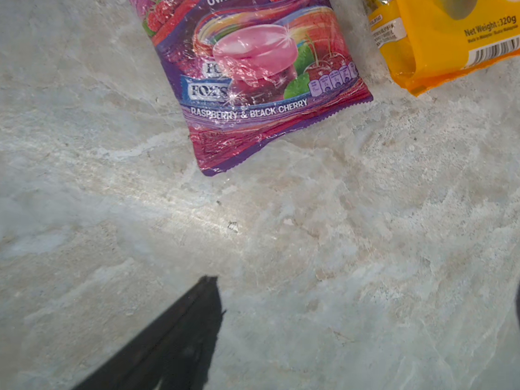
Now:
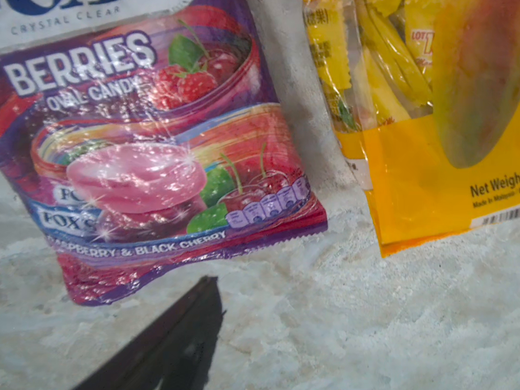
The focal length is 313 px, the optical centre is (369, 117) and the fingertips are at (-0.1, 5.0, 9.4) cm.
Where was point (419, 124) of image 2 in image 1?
out of view
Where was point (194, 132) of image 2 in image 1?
[291, 17]
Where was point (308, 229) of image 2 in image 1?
[359, 101]
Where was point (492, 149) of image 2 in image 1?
[474, 8]
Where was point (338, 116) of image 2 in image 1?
out of view
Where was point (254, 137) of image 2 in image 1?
[324, 27]
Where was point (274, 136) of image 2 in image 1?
[334, 29]
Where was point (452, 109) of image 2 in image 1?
out of view
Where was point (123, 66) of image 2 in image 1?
out of view
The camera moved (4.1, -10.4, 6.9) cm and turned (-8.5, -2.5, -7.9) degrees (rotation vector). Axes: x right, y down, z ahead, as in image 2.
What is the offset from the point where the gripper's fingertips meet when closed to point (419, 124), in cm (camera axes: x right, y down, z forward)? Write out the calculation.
In image 1: out of view, so can't triangulate
Depth ~ 12.7 cm
Right of the camera = (x - centre x) * depth / focal length = (419 - 369) * 12.7 / 313 = 2.0 cm
Down from the camera = (y - centre y) * depth / focal length = (124 - 117) * 12.7 / 313 = 0.3 cm
From the fingertips = (right, down, depth) - fingertips = (2.0, 0.3, 12.7) - (-0.1, 5.0, 9.4) = (2.1, -4.7, 3.3) cm
Is that point where the fingertips would close? no
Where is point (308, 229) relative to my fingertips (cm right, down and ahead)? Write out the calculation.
In image 1: (359, 101)
Lens distortion: small
With the camera's turn undone = (359, 101) rotated by (8.5, 2.5, 7.9) degrees = (378, 54)
Parallax in y = 54 - 229 = -175 px
Pixels from centre = 54 - 117 = -63 px
Depth = (focal length * move down - pixels from centre * move ahead) / parallax = (313 * (-10.4) - (-63) * 6.9) / (-175) = (-3255.2 - (-434.7)) / (-175) = -2820.5 / (-175) = 16.1 cm
Right of the camera ~ -3.1 cm
Down from the camera ~ 5.4 cm
From the fingertips = (right, down, depth) - fingertips = (-3.1, 5.4, 16.1) - (-0.1, 5.0, 9.4) = (-3.0, 0.4, 6.7) cm
Is that point where the fingertips would close? no
